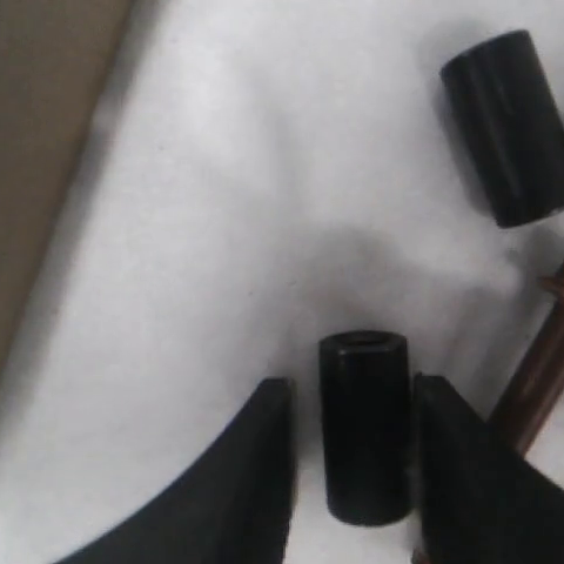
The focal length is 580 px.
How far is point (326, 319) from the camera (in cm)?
12.6
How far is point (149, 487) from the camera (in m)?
0.125
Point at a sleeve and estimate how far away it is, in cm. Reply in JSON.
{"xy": [363, 448], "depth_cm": 11.0}
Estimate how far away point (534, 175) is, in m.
0.111
